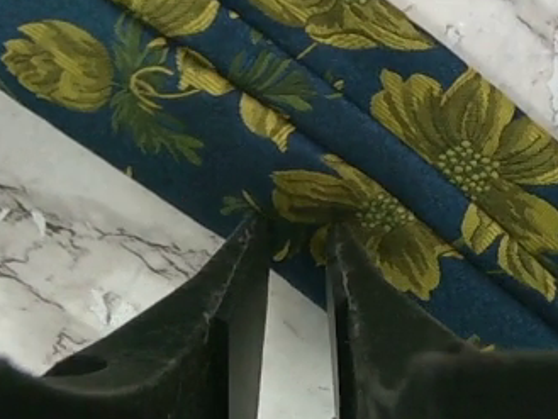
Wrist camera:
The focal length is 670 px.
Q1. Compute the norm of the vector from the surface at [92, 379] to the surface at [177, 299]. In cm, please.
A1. Estimated: 3.2 cm.

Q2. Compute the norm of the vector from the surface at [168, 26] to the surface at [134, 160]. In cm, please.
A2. Estimated: 3.2 cm.

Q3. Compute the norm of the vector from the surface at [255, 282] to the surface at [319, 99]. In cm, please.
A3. Estimated: 4.1 cm.

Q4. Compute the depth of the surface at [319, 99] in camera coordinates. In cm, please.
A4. I'd say 13.8 cm.

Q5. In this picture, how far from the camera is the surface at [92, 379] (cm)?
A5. I'd estimate 7.0 cm.

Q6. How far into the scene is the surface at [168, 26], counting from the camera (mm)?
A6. Depth: 138 mm.

